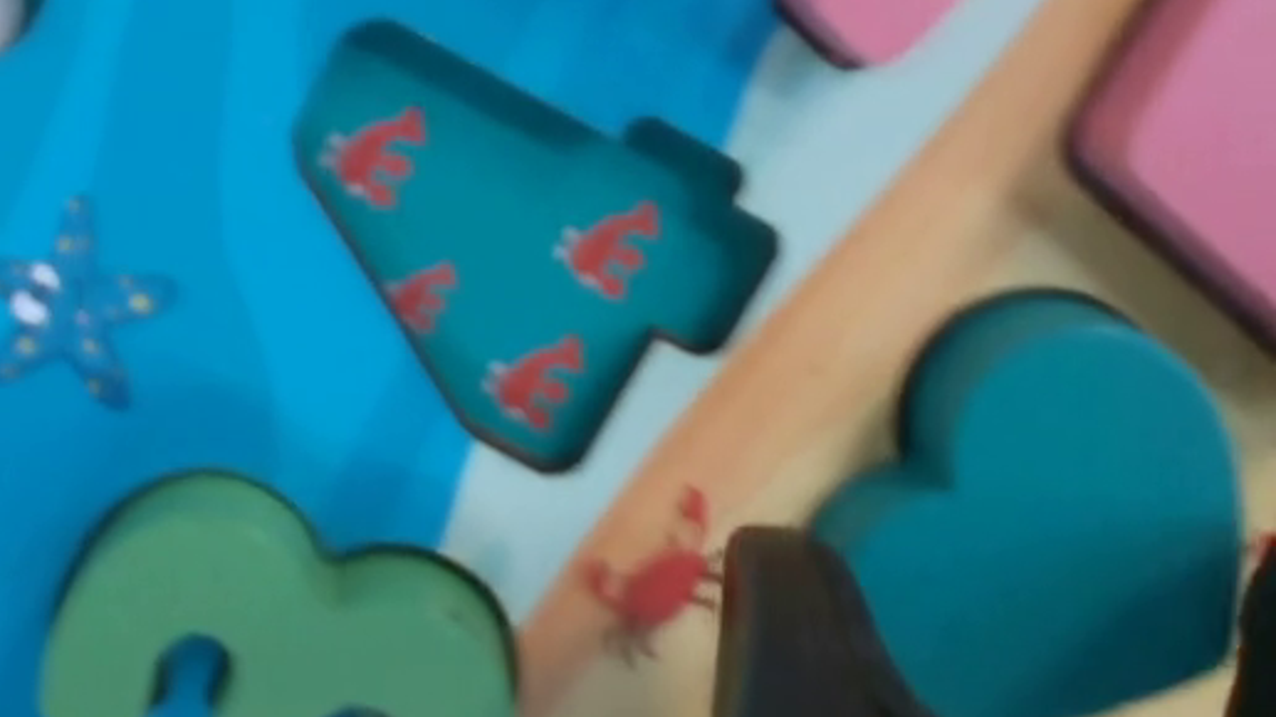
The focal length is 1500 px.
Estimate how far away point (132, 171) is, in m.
0.115
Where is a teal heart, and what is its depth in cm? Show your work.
Location: (1042, 555)
Endpoints: (936, 336), (1152, 691)
Size in pixels = sqrt((1152 - 936)^2 + (691 - 336)^2) = 416 px
True size ≈ 3.4 cm
Depth = focal length * true size / size in pixels = 1500 * 3.4 / 416 = 12.3 cm
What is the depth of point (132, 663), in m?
0.119
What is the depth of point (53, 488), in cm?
12.1
